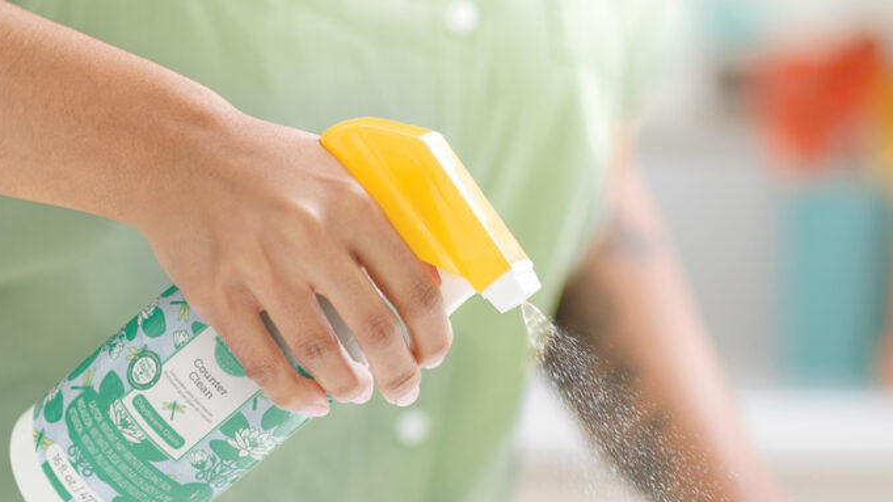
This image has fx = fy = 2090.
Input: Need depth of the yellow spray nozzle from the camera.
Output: ~0.77m
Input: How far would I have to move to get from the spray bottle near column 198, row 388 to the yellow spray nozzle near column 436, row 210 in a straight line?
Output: ~0.11m
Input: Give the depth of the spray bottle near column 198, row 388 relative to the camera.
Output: ~0.79m
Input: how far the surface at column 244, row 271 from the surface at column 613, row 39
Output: ~0.41m
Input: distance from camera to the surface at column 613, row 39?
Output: ~1.11m
